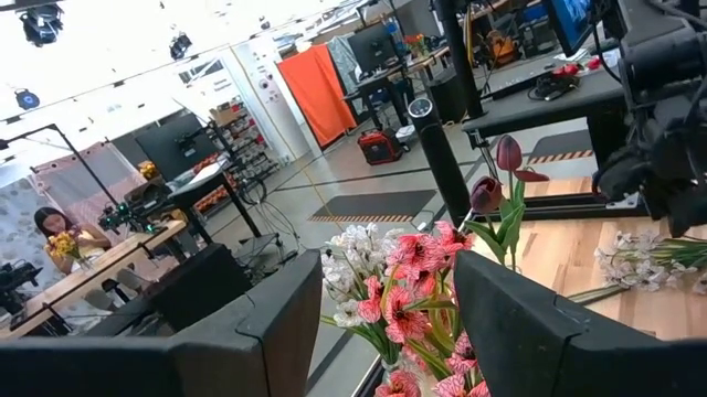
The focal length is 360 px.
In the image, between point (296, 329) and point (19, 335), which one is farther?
point (19, 335)

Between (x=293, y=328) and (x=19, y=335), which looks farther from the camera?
(x=19, y=335)

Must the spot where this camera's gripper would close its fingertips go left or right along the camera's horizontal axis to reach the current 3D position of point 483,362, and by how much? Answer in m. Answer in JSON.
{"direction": "right", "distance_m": 0.020}

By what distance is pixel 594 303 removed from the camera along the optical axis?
0.559 metres

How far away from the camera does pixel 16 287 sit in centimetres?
240.3

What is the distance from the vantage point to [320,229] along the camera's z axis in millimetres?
3510

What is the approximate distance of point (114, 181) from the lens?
132.18 inches

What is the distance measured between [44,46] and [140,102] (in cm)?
100.9

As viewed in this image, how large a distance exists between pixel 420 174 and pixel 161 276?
2.450 meters

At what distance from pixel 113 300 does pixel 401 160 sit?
3121mm

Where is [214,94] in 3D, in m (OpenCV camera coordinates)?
(-2.061, -1.565, 5.174)

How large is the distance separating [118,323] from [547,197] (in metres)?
2.660

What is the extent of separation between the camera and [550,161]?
106.45 inches

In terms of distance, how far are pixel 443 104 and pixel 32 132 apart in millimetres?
3569

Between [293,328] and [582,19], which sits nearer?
[293,328]

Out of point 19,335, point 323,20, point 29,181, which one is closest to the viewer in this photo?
point 19,335

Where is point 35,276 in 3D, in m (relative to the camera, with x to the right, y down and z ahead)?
(-2.363, 0.549, 2.606)

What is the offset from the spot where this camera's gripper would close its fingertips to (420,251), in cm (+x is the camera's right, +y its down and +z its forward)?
(2.8, 1.1, 10.4)

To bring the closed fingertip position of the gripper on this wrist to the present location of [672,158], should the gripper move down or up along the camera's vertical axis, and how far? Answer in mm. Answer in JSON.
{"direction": "up", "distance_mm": 67}

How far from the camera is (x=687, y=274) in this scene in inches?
20.54

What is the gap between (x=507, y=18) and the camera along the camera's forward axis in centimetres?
470.6

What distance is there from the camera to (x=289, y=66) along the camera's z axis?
5511 millimetres

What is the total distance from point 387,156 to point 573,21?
343.3 centimetres

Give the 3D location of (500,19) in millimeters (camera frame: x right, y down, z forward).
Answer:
(1912, -2425, 4705)

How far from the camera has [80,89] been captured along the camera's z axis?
401.6 cm

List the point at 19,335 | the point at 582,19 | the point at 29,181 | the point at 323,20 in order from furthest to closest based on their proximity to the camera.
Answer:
1. the point at 323,20
2. the point at 29,181
3. the point at 19,335
4. the point at 582,19

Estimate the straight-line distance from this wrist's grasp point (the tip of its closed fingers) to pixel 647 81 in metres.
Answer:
0.476
